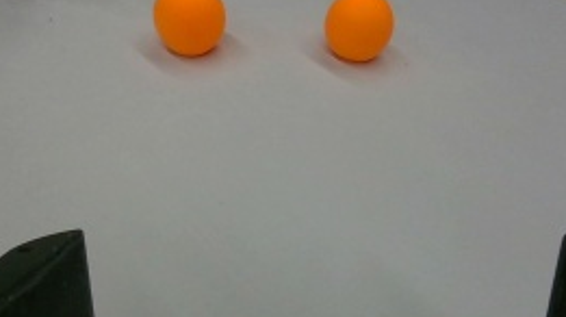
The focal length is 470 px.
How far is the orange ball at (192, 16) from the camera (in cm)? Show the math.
True size ≈ 3.7 cm
Edge pixels: (155, 16), (224, 16)
Size in pixels = 224 - 155 = 69 px
Depth = focal length · true size / size in pixels = 470 · 3.7 / 69 = 25.2 cm
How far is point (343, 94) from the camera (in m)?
0.260
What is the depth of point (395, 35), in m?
0.310
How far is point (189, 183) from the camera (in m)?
0.206
